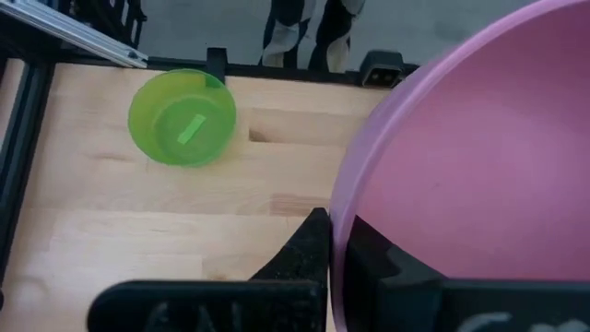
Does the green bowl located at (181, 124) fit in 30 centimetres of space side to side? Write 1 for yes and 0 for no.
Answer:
1
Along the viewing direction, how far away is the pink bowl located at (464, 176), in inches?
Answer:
5.4 inches
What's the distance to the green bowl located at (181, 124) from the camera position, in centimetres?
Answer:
38.0 centimetres
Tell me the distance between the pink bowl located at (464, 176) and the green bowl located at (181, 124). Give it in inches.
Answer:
13.2 inches
